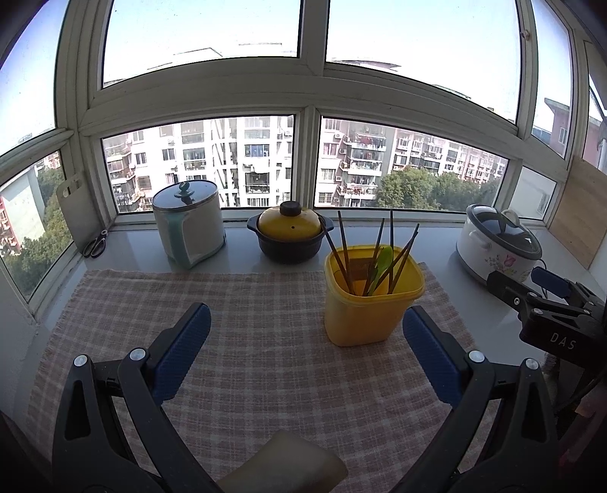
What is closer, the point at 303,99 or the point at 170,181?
the point at 303,99

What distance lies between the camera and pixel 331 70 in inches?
18.92

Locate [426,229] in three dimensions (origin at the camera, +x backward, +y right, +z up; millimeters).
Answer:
(-724, 418, 35)

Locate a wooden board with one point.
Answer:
(580, 212)

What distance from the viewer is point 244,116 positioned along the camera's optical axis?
54.1cm

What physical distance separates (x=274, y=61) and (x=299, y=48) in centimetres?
7.2

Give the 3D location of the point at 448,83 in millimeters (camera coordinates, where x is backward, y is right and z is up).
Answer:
(-522, 468, 504)

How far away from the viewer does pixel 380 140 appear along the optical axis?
0.626 meters

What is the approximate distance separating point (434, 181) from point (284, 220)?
573 millimetres

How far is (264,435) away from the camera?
23.2cm

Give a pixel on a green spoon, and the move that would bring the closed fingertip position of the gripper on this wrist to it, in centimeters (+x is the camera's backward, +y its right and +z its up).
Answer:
[381,263], offset (-24.1, 12.8, -0.5)

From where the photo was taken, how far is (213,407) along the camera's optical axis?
256 millimetres

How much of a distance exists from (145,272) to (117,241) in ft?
0.745

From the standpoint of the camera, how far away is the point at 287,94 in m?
0.474

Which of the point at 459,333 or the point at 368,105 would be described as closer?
the point at 459,333

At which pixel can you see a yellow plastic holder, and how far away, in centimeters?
[370, 303], 27.8 centimeters

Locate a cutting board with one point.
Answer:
[77, 212]

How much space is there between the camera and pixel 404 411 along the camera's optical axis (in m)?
0.259

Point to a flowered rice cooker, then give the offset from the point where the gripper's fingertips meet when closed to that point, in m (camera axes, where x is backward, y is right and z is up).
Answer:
(498, 247), offset (-0.284, 0.463, 0.016)

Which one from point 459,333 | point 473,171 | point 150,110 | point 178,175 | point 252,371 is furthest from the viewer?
point 473,171

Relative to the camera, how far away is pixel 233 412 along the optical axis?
0.256 meters

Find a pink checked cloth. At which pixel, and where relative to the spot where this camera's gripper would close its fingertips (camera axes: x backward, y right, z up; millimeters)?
(247, 322), offset (-265, -103, -116)

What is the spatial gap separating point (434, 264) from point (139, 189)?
92.4 cm
